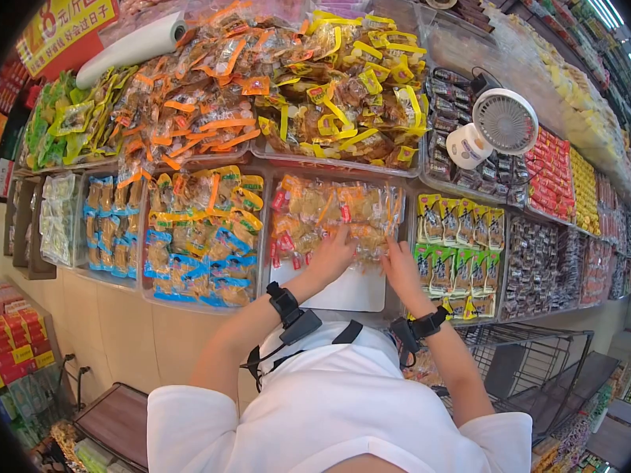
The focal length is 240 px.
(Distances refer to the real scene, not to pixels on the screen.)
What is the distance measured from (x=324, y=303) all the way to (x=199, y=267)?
0.286 metres

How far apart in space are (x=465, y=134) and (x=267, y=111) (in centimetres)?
34.7

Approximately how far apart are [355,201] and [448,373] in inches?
14.19

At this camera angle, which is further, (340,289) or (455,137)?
(340,289)

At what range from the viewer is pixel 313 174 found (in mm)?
474

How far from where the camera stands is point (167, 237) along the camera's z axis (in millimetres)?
458

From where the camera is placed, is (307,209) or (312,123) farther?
(307,209)

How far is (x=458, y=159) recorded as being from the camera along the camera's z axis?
0.345 meters

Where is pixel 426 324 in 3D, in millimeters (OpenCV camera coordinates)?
(186, 149, 362)

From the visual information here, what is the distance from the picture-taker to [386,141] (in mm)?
359

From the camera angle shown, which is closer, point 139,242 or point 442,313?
point 442,313

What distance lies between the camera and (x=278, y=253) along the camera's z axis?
0.525 metres

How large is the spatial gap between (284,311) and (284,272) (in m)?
0.171

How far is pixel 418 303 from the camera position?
0.384 m

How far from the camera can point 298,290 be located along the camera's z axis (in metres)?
0.387

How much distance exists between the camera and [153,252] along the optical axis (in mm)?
456

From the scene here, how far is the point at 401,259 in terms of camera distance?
16.55 inches

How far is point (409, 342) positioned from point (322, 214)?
0.293 metres

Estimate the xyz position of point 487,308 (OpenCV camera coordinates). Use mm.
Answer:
(448, 187, 498)

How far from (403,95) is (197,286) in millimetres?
531

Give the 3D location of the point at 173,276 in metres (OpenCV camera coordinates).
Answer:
(-0.312, 0.085, 0.462)
